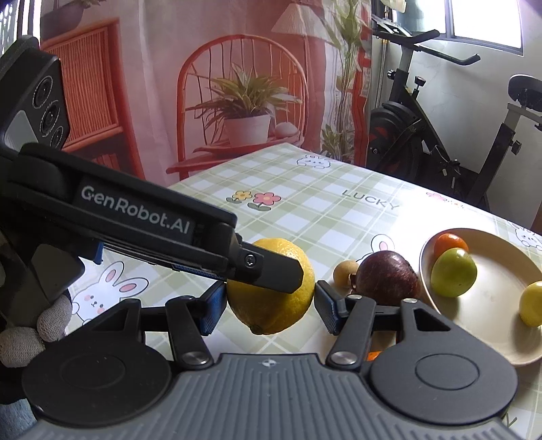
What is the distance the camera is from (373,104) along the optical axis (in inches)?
50.59

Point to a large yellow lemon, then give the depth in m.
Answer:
[271, 298], 0.117 m

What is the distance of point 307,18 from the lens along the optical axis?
60.2 cm

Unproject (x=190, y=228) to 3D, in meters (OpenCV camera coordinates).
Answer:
(-0.023, 0.002, 0.073)

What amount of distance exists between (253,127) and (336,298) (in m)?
0.653

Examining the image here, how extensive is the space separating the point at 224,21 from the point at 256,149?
0.389 meters

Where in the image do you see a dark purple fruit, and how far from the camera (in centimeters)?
(388, 278), 16.4 centimeters

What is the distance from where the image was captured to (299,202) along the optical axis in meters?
0.364

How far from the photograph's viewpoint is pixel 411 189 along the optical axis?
396 millimetres

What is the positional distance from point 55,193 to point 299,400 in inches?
3.17

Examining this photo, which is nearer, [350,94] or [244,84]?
[244,84]

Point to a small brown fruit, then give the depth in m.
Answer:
[345,272], 0.217 m

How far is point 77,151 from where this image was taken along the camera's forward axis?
45.0 cm

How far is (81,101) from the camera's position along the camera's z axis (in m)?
0.406

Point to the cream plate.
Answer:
(491,305)

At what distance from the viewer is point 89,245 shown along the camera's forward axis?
86 millimetres

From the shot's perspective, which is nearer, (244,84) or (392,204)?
(392,204)

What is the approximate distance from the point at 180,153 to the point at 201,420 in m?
0.667

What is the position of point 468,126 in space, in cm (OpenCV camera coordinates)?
(98.0, -47.4, 88.3)

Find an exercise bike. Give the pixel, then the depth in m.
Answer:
[423,129], 0.896 m

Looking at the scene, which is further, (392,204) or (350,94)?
(350,94)

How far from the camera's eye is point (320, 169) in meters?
0.470

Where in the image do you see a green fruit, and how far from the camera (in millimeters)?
[454, 272], 176 millimeters
